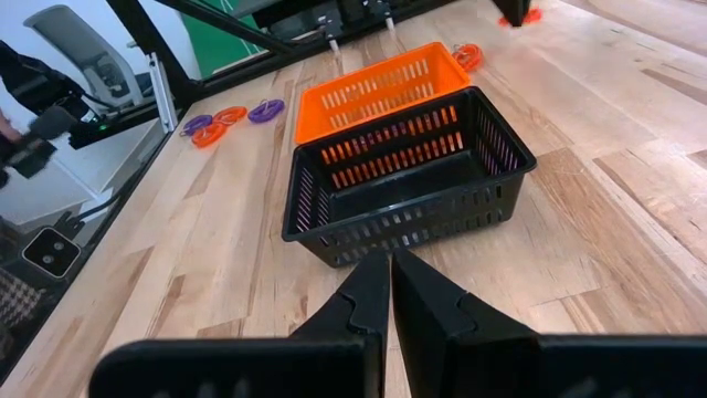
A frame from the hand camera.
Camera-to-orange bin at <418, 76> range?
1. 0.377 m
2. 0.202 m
1. 0.377 m

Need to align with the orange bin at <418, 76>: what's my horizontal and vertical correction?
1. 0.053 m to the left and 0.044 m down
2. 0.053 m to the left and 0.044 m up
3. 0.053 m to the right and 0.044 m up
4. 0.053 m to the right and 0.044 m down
3. 0.053 m to the right and 0.044 m up

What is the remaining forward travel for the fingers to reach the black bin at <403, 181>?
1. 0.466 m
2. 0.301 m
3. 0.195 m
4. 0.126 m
3. 0.195 m

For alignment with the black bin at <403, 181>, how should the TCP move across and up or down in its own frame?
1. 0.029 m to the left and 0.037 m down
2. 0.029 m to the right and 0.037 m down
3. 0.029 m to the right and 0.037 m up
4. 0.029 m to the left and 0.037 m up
2. 0.029 m to the right and 0.037 m down

